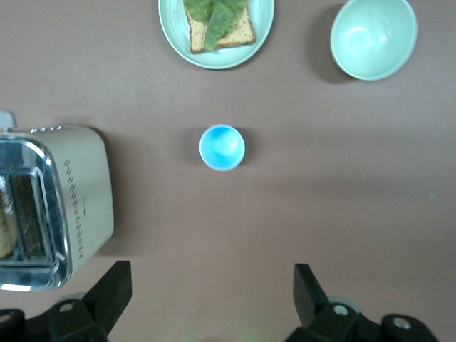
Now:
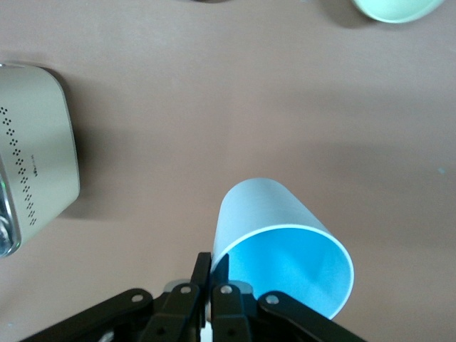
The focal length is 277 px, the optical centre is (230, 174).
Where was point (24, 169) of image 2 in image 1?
[77, 211]
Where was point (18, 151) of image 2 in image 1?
[74, 195]
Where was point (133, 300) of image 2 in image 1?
on the gripper
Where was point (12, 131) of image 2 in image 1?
[71, 179]
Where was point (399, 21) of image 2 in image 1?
[375, 77]
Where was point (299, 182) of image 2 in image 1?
[307, 212]
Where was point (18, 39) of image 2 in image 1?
[71, 106]
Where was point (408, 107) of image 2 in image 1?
[394, 143]
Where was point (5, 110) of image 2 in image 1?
[68, 162]
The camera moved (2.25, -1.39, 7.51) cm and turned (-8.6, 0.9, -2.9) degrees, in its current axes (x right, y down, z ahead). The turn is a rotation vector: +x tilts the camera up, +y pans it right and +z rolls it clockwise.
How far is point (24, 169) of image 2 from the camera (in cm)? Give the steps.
Same point in image 1: (77, 211)
Lens distortion: small
Without the rotation = (77, 211) rotated by (8.6, -0.9, 2.9) degrees = (72, 161)
Shift in x = 72 - 24 = 48 px
Pixels from centre = 72 - 230 = -158 px
Depth = (focal length * move right - pixels from centre * move ahead) / shift = (277 * 2.25 - (-158) * 7.51) / 48 = (623.25 - (-1186.58)) / 48 = 1809.83 / 48 = 37.7 cm
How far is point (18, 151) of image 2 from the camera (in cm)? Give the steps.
Same point in image 1: (74, 195)
Lens distortion: small
Without the rotation = (74, 195) rotated by (8.6, -0.9, 2.9) degrees = (68, 145)
Shift in x = 68 - 18 = 50 px
Pixels from centre = 68 - 230 = -162 px
Depth = (focal length * move right - pixels from centre * move ahead) / shift = (277 * 2.25 - (-162) * 7.51) / 50 = (623.25 - (-1216.62)) / 50 = 1839.87 / 50 = 36.8 cm
